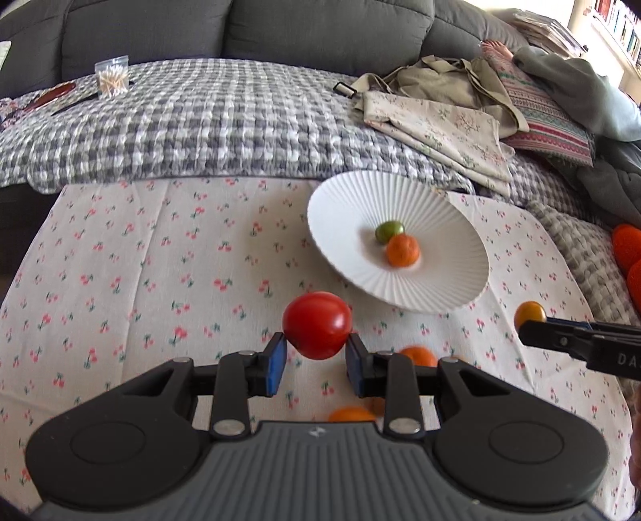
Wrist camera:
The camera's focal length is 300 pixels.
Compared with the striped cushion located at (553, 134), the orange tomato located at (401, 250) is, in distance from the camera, closer.
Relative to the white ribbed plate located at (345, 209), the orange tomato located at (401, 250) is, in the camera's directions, 5.6 cm right, 5.1 cm down and 3.6 cm back.
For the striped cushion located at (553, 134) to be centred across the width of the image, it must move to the left.
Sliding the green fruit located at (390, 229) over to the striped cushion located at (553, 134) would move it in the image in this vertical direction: up.
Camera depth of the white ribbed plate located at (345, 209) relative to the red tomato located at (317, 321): farther.
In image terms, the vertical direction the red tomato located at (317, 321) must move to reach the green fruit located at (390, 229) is up.
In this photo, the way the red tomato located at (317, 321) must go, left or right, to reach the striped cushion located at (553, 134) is right.
